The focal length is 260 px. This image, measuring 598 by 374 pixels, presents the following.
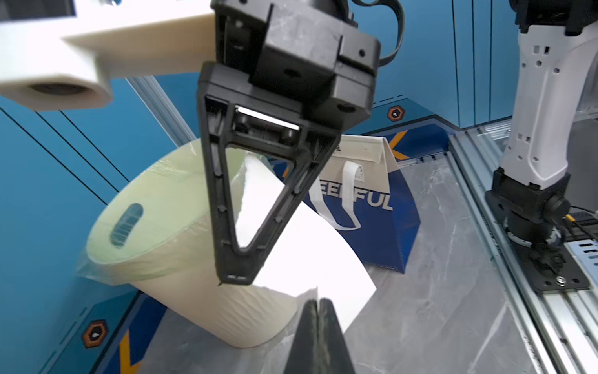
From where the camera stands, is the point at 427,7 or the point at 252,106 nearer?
the point at 252,106

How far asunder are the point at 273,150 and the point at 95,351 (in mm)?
648

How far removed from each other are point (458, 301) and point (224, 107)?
1.558ft

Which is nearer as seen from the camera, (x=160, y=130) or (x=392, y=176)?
(x=392, y=176)

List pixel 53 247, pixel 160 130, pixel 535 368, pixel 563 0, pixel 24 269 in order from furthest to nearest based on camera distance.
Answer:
1. pixel 160 130
2. pixel 53 247
3. pixel 24 269
4. pixel 535 368
5. pixel 563 0

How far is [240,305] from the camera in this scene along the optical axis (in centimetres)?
43.9

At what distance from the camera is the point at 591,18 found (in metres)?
0.199

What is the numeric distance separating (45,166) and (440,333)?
742 mm

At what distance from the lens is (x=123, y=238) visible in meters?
0.472

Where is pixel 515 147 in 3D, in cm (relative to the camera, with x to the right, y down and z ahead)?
(28.9, -4.9, 32.6)

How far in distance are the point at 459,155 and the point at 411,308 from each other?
0.384 meters

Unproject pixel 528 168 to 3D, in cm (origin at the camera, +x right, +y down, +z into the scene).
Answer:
(30.1, -2.3, 31.9)

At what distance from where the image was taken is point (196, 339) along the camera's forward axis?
59.2 cm

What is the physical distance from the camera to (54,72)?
3.93 inches

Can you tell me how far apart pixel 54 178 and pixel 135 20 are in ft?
1.945

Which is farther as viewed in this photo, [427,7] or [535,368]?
[427,7]

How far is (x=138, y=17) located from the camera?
0.336 ft

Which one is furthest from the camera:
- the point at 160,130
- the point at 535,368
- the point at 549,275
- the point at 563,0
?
the point at 160,130

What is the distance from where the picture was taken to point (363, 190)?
0.413 meters

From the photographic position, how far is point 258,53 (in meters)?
0.104

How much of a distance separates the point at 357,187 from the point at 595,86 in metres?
0.628

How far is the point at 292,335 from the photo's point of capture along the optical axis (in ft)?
1.665

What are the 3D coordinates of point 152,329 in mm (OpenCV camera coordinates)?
(-328, 299, 658)
